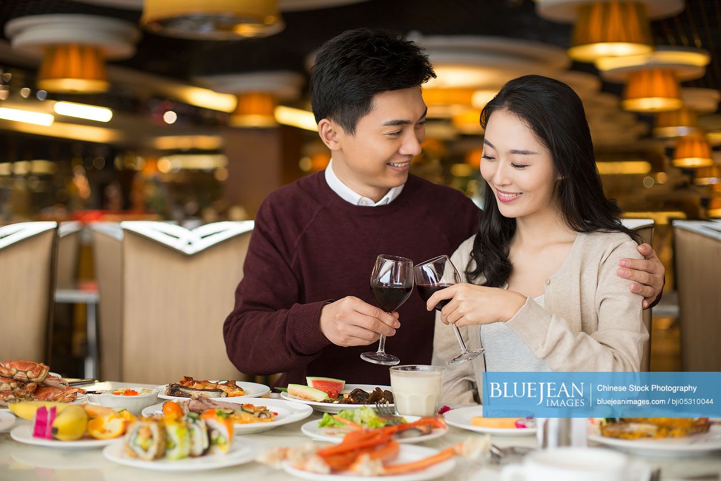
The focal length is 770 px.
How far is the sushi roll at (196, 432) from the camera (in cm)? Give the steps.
Edge pixels: (195, 413), (200, 456)
Physical size: about 6.2 cm
Size in pixels = sqrt((200 - 195)^2 + (456 - 413)^2) = 43 px
Depth = focal length * physical size / size in pixels = 770 * 6.2 / 43 = 111.0 cm
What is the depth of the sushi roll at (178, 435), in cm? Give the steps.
Edge pixels: (175, 417), (177, 460)
Physical size: about 6.1 cm
Size in pixels = sqrt((177 - 175)^2 + (460 - 417)^2) = 43 px
Depth = focal length * physical size / size in pixels = 770 * 6.1 / 43 = 109.2 cm
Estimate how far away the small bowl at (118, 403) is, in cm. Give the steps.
Edge pixels: (87, 400), (157, 400)
Physical size: about 12.7 cm
Size in pixels = 157 - 87 = 70 px
Depth = focal length * physical size / size in pixels = 770 * 12.7 / 70 = 139.7 cm
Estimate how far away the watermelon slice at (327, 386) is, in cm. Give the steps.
Edge pixels: (306, 381), (344, 386)
Physical size: about 7.9 cm
Size in pixels = sqrt((344 - 306)^2 + (386 - 381)^2) = 38 px
Depth = focal length * physical size / size in pixels = 770 * 7.9 / 38 = 160.1 cm
